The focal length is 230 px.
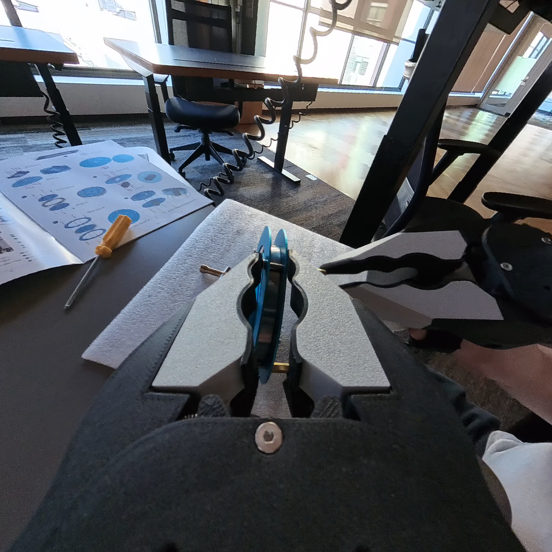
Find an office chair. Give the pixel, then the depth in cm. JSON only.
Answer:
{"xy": [203, 119], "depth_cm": 163.9}

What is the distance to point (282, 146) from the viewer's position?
203.8 cm

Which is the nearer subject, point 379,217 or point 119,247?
point 119,247

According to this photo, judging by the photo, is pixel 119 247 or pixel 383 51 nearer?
pixel 119 247

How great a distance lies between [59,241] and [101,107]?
311.4cm

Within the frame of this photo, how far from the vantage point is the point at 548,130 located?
15.476 ft

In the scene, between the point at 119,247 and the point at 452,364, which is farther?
the point at 452,364

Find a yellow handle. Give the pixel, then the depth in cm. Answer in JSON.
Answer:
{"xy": [113, 236], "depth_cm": 28.8}

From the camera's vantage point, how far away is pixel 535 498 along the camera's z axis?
18.3 centimetres

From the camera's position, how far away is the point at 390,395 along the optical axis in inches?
2.44

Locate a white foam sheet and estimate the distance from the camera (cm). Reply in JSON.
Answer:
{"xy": [209, 239], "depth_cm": 32.5}

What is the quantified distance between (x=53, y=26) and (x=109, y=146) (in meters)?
3.098

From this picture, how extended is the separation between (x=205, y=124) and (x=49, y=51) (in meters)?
0.969

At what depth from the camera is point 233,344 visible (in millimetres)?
76

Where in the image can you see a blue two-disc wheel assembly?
(260,298)

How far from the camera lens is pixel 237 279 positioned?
0.354ft

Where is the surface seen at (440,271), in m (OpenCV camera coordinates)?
(0.114, -0.003, 0.161)

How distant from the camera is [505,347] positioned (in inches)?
5.15

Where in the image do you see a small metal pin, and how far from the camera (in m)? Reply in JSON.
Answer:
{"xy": [212, 270], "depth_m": 0.278}

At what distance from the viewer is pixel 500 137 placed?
1.053m

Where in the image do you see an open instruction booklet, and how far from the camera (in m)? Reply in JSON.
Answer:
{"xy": [89, 185], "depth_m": 0.370}

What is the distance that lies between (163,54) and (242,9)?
230.2cm

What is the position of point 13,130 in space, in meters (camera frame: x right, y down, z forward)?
(-2.308, -1.281, 2.033)
